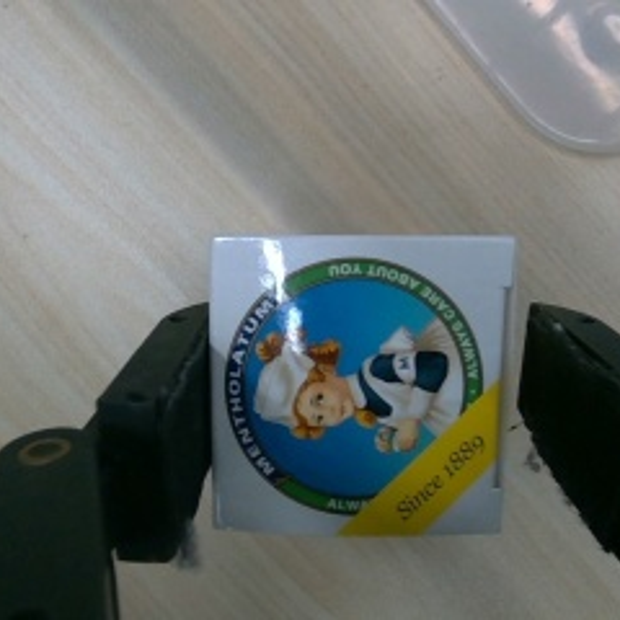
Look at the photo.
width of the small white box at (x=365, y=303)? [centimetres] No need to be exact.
4 cm
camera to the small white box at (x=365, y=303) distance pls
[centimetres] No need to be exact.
7 cm
